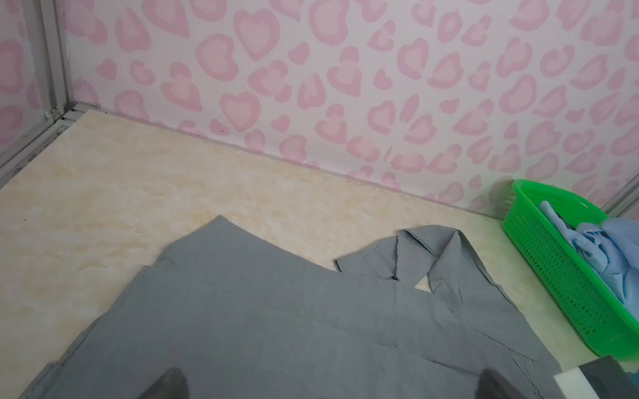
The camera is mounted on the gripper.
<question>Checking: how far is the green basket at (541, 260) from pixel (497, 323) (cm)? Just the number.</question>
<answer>20.0</answer>
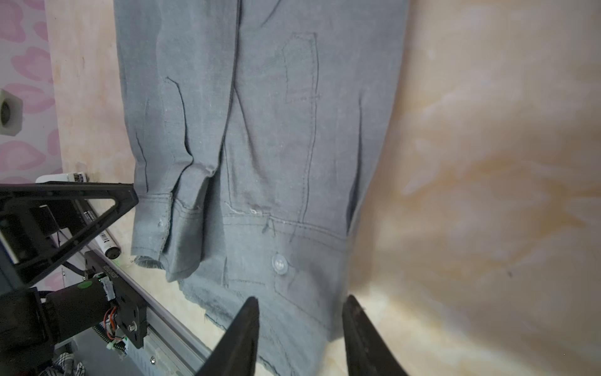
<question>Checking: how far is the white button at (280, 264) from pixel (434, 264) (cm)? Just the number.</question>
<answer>8.1</answer>
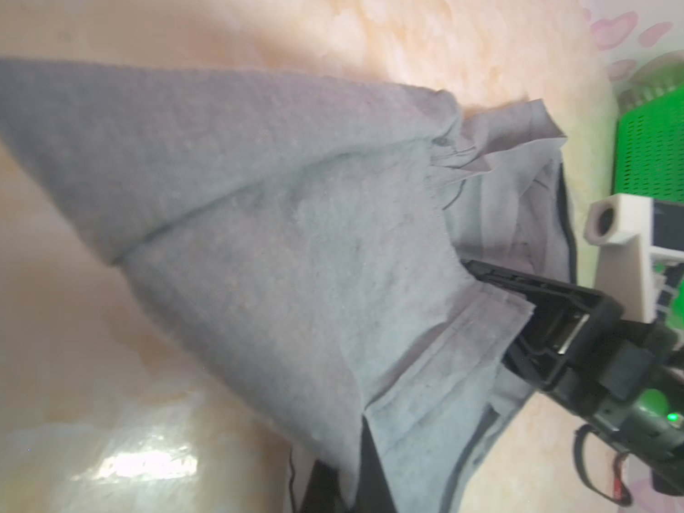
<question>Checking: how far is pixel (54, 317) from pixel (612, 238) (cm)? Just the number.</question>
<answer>30.2</answer>
